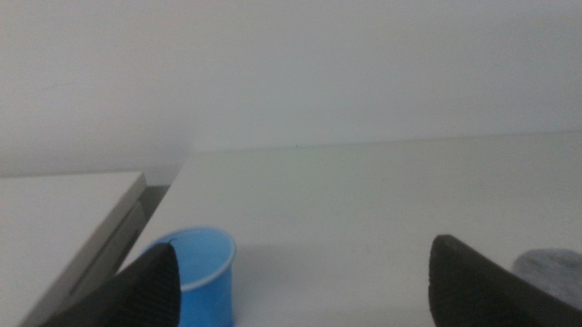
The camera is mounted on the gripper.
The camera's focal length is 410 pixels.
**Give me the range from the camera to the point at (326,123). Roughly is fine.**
64 centimeters

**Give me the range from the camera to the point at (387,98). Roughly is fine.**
62 centimeters

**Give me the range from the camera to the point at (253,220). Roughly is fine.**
47 centimeters

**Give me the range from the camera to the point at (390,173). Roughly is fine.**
55 centimeters

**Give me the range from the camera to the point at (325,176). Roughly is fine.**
56 centimeters

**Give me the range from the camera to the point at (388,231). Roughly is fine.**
44 centimeters

